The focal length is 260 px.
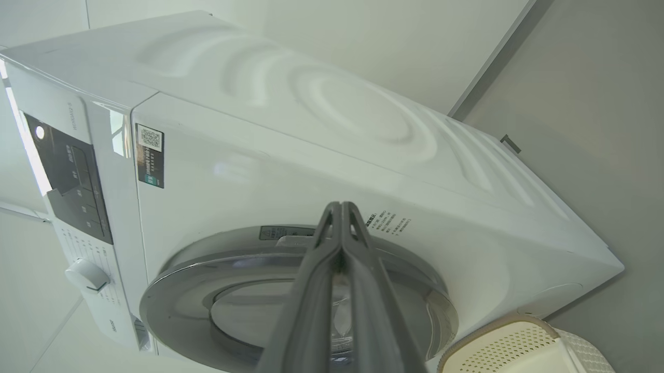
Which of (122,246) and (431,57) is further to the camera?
(431,57)

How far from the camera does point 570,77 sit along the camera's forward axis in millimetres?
572

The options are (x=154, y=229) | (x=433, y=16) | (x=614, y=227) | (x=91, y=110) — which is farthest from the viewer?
(x=433, y=16)

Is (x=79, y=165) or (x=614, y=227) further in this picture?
(x=614, y=227)

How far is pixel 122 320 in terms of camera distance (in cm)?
41.0

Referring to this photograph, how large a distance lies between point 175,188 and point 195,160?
44mm

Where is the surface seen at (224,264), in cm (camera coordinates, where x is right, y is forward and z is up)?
(-11.1, 26.2, -5.9)

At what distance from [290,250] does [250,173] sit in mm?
86

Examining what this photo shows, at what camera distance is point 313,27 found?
2.102ft

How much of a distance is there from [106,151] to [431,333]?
1.471ft

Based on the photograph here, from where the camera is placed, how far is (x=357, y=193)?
0.257m

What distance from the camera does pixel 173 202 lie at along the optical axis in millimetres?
261

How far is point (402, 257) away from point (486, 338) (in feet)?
0.945

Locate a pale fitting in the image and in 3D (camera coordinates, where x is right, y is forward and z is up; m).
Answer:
(296, 241), at (-0.039, 0.273, -0.036)

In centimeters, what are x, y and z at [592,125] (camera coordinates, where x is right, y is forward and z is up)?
(52.6, 49.8, 16.7)

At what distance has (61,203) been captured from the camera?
0.270m

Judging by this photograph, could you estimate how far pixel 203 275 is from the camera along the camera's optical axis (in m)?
0.274

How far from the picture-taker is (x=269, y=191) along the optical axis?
0.253 metres
